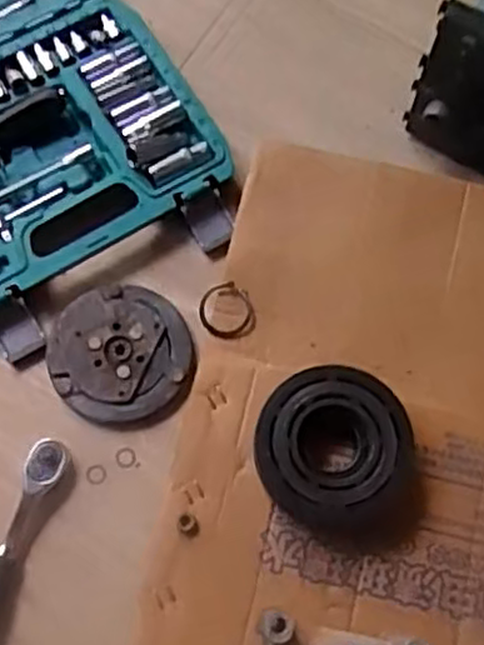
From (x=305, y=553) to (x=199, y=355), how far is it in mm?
153

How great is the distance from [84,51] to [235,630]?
17.21 inches

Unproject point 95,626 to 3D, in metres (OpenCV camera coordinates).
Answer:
(-0.095, 0.197, 0.500)

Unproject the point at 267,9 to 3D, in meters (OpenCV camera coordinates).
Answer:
(0.021, -0.257, 0.665)

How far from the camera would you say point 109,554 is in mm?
514

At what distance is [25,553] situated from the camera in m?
0.52

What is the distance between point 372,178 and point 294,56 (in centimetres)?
14.9

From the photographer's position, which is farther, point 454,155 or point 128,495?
point 454,155

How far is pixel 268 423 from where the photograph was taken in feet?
1.67

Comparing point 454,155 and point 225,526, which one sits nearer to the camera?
point 225,526

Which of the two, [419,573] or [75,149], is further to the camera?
[75,149]

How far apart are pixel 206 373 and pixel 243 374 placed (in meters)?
0.03

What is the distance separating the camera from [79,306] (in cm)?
56.7

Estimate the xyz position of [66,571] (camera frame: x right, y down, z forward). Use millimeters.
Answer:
(-116, 166, 514)

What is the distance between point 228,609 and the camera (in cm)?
49.7

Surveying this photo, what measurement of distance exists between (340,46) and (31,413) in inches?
15.18

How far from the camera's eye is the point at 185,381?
21.65 inches

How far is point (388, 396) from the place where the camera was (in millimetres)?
515

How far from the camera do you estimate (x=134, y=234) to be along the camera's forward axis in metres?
0.58

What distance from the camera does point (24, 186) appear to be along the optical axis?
0.58 meters

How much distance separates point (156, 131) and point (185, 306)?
0.13m
